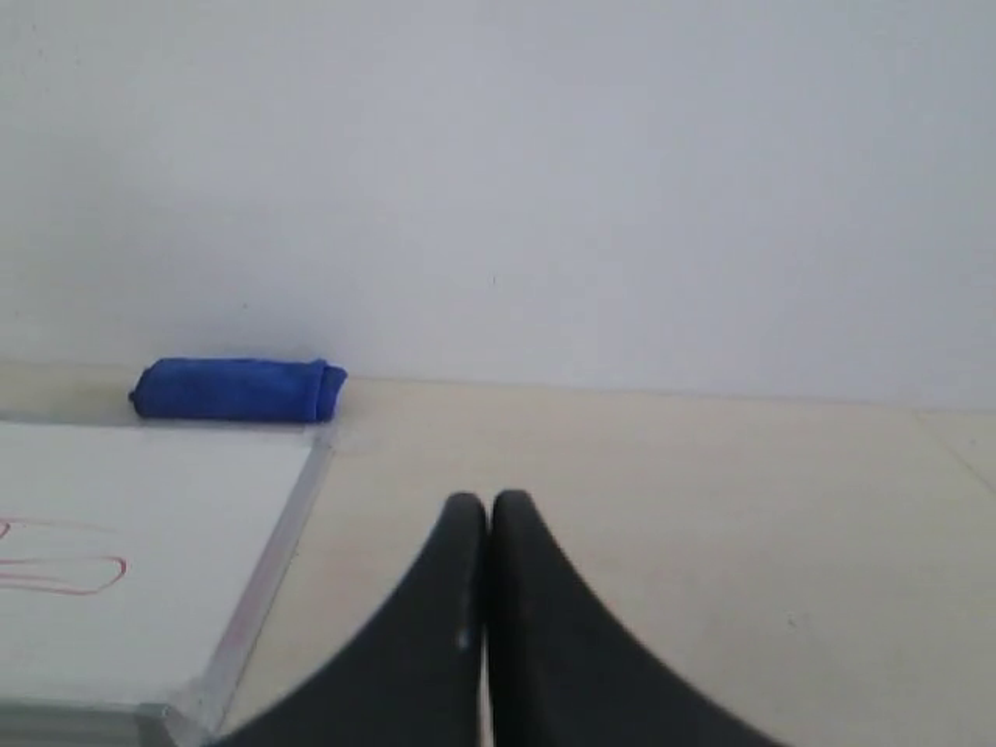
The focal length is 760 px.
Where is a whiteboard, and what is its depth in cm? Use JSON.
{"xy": [140, 533], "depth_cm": 47.9}
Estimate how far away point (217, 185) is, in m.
0.633
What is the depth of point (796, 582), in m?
0.465
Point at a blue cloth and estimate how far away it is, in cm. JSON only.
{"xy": [246, 389], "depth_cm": 61.1}
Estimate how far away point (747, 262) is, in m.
0.643
